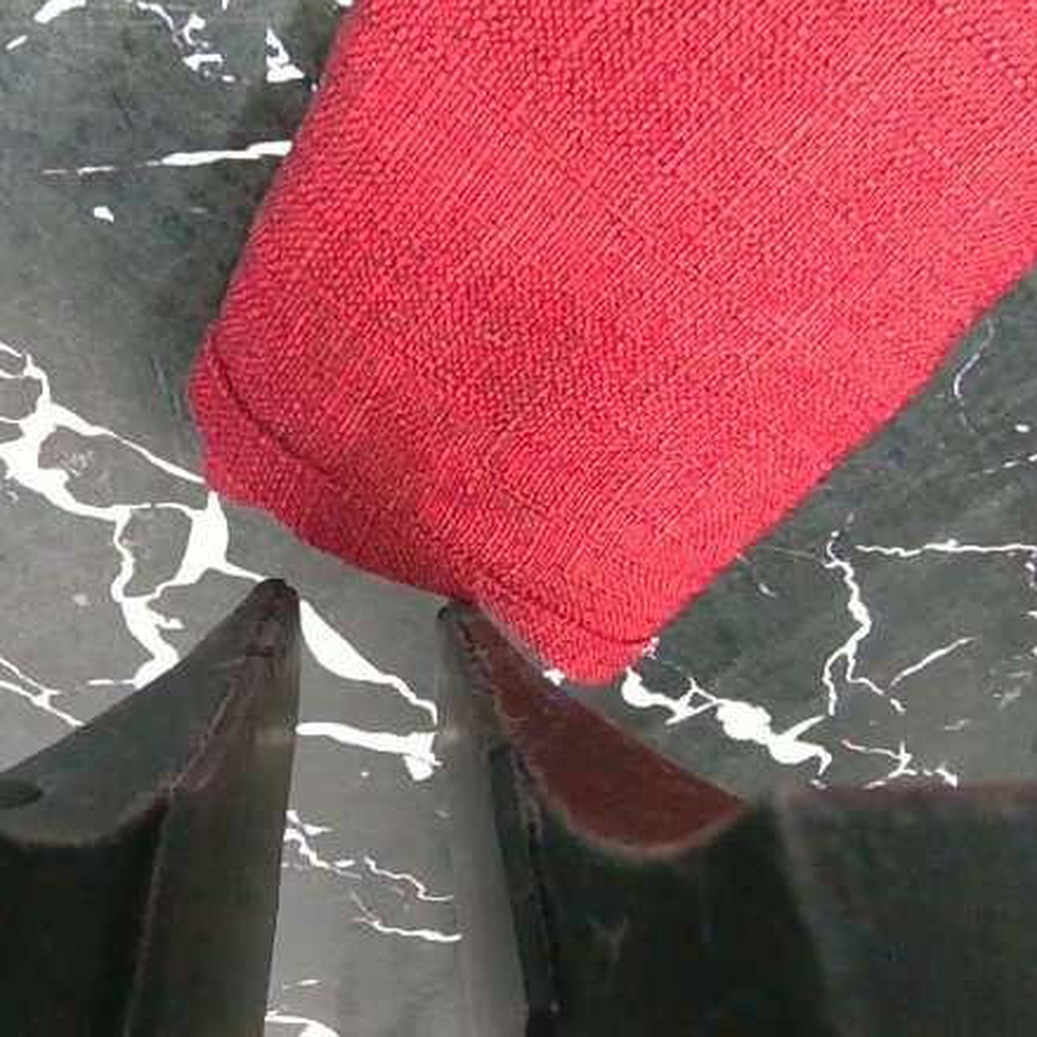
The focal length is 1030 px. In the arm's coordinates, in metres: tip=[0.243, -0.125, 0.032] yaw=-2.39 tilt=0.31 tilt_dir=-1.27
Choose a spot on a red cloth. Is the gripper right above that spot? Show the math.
Red cloth: pixel (707, 133)
Going straight down, the gripper lands at: (347, 525)
Gap right in the picture ≈ 0.035 m
Gap up in the picture ≈ 0.068 m
Picture right, in the arm's axes = (cos(yaw), sin(yaw)) = (cos(-2.39), sin(-2.39)) = (-0.731, -0.683)
Picture up, in the arm's axes = (-sin(yaw), cos(yaw)) = (0.683, -0.731)
Move = gap right · picture right + gap up · picture up = 0.035 · (-0.731, -0.683) + 0.068 · (0.683, -0.731) = (0.021, -0.074) m
New position = tip + move = (0.243, -0.125) + (0.021, -0.074) = (0.264, -0.199) m
Distance to move = √(0.021² + (-0.074)²) = 0.077 m
Lined up (within 0.02 m)? 0.077 ≥ 0.02, so no
